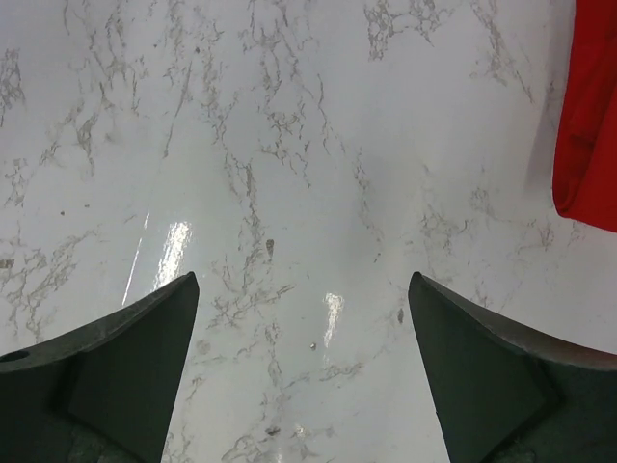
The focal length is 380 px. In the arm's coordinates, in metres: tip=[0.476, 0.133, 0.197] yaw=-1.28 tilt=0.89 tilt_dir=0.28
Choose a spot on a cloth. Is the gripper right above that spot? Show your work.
Cloth: at (585, 151)
Spot straight below the gripper: (303, 261)
Gap right in the image ≈ 0.209 m
Gap up in the image ≈ 0.080 m
Image right, in the arm's axes = (cos(yaw), sin(yaw)) = (cos(-1.28), sin(-1.28)) = (0.287, -0.958)
Image up, in the arm's axes = (-sin(yaw), cos(yaw)) = (0.958, 0.287)
Move = gap right · image right + gap up · image up = 0.209 · (0.287, -0.958) + 0.080 · (0.958, 0.287) = (0.137, -0.177) m
Target = tip + move = (0.476, 0.133) + (0.137, -0.177) = (0.613, -0.044) m
Length of the move = √(0.137² + (-0.177)²) = 0.224 m
Lined up (within 0.02 m)? 0.224 ≥ 0.02, so no
